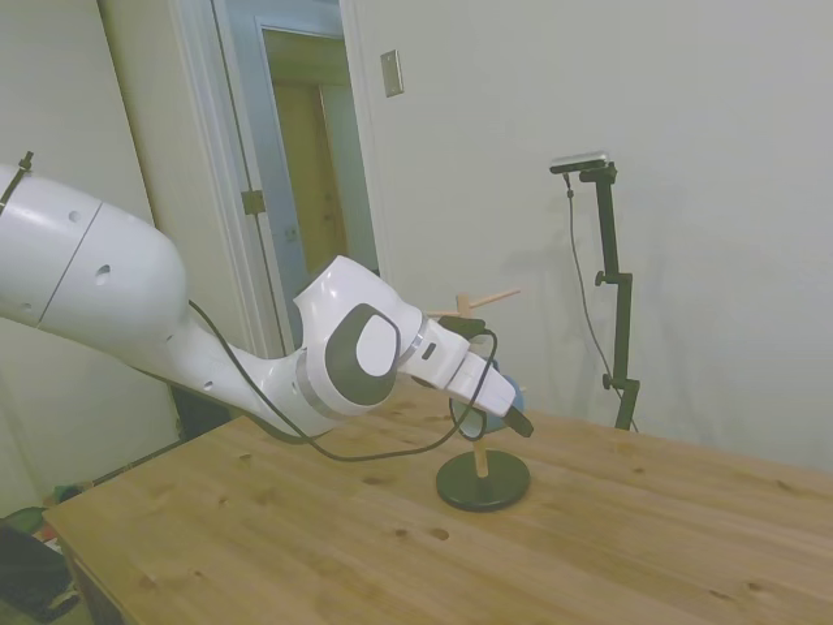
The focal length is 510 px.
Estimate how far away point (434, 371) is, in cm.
56.2
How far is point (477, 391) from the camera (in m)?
0.565
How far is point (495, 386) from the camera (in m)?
0.573
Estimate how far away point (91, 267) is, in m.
0.369
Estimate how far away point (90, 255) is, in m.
0.369
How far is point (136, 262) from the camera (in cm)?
38.9
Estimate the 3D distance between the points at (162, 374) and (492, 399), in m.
0.339
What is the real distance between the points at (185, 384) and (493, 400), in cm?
32.4
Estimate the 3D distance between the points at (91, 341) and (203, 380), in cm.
12.7
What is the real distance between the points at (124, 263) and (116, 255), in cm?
0.7
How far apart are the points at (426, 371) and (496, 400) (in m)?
0.085
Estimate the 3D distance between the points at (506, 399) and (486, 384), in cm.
3.2
